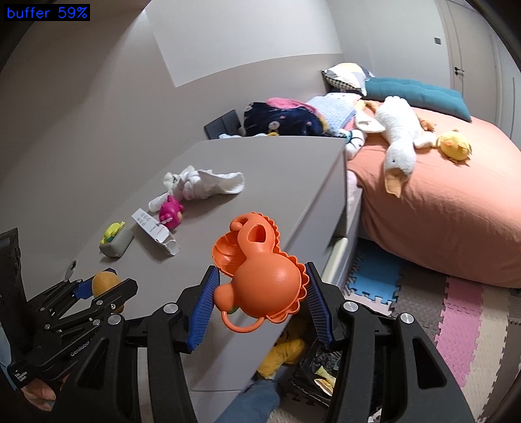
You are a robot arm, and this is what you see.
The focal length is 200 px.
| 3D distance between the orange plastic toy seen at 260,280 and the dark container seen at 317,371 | 80 cm |
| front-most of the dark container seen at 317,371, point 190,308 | Point 190,308 |
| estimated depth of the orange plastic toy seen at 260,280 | 10 cm |
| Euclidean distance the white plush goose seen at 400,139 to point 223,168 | 76 cm |
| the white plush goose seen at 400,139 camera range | 65 cm |
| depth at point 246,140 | 50 cm |
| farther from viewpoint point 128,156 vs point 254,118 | Point 254,118 |
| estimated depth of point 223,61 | 59 cm |
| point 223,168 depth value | 41 cm |
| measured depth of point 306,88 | 117 cm |
